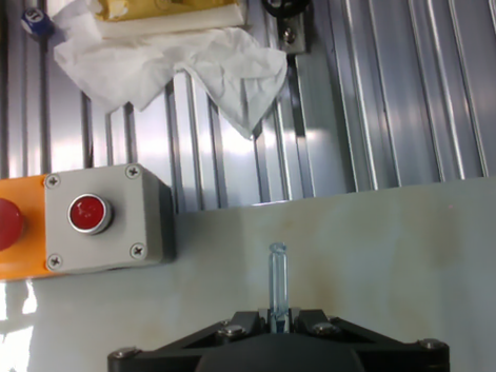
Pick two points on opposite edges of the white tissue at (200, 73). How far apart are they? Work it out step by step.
Actual size ~ 21.1 cm
Opposite edges: (58, 45), (279, 90)
Size in the image = sqrt((279 - 58)**2 + (90 - 45)**2) = 226 px
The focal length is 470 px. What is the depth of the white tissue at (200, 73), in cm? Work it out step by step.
Distance from the camera = focal length * actual size / size in the image = 470 * 21.1 / 226 = 43.9 cm
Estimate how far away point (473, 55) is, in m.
0.46
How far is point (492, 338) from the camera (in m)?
0.41
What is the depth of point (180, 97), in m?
0.46
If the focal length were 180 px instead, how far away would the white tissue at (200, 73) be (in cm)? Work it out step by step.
Distance from the camera = focal length * actual size / size in the image = 180 * 21.1 / 226 = 16.8 cm
